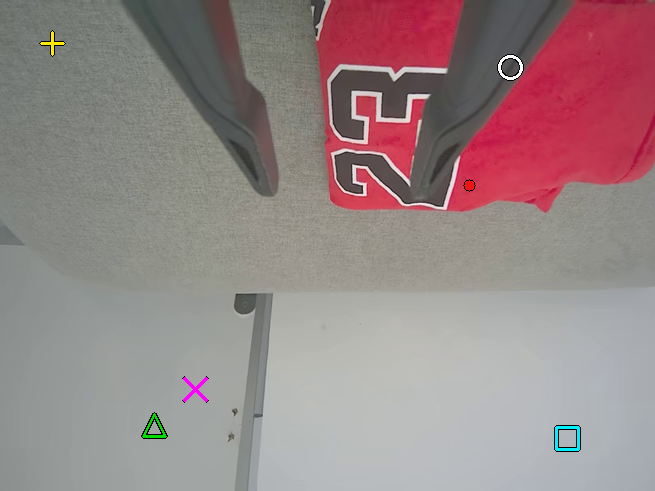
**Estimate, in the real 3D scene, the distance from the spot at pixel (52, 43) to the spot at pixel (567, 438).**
799 millimetres

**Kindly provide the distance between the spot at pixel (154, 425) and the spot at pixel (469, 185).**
636 millimetres

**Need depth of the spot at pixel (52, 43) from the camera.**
199 millimetres

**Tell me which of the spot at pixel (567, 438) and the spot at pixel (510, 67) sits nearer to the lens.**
the spot at pixel (510, 67)

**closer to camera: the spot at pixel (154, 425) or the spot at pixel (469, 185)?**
the spot at pixel (469, 185)

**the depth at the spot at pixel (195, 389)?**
625 millimetres

